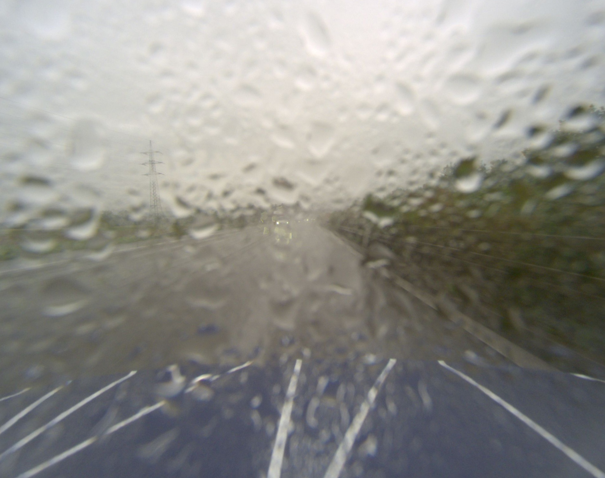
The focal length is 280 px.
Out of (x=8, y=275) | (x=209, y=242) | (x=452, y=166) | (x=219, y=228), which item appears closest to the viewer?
(x=8, y=275)

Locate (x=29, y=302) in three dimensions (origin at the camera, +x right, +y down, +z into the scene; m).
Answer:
(-5.91, 1.36, 6.00)

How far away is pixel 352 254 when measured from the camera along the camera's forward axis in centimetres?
1204

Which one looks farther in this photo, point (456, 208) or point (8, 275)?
point (8, 275)

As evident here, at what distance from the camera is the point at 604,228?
3667 mm

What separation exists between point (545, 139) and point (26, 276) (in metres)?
46.9

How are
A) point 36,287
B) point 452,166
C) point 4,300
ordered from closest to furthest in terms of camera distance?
1. point 4,300
2. point 36,287
3. point 452,166

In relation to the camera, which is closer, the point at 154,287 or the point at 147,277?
the point at 154,287

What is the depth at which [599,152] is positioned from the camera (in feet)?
92.3

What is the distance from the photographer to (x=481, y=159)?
156 feet

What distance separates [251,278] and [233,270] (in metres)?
1.55

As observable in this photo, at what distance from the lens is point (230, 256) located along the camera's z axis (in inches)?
486

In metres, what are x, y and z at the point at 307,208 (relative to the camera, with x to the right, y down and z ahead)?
(0.06, -0.41, 3.60)

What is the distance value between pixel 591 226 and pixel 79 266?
14.4m

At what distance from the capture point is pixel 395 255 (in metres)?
9.77

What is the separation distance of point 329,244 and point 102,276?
30.2 ft

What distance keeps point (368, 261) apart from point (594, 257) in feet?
22.8

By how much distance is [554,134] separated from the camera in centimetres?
3327

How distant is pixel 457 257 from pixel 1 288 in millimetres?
12942

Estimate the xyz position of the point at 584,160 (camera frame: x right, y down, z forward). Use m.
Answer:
(32.51, -9.07, 31.77)

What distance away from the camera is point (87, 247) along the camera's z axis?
17.7 m

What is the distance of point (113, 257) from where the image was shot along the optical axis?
1325 centimetres

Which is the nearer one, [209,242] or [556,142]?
[209,242]
